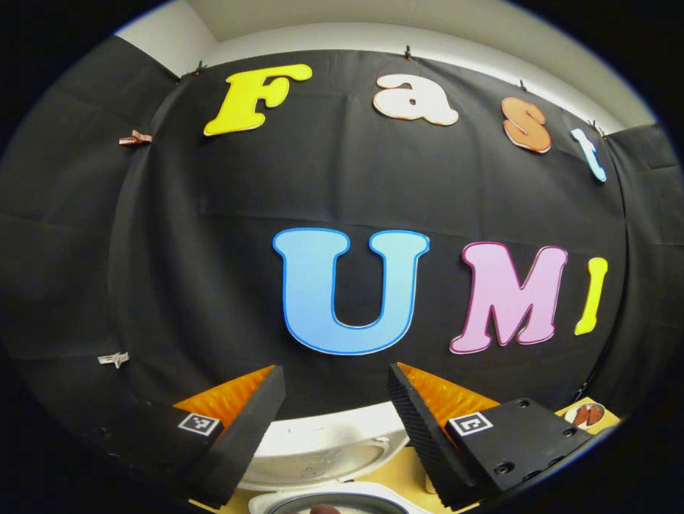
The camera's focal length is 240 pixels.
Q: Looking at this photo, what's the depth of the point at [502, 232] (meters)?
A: It's roughly 0.472 m from the lens.
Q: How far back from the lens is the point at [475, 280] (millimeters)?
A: 470 mm.
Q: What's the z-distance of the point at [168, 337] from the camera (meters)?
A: It's about 0.477 m away.
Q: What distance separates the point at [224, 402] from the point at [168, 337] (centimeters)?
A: It comes to 58.6 cm.
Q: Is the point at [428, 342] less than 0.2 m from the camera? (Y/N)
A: N
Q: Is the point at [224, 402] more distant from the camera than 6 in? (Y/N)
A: N
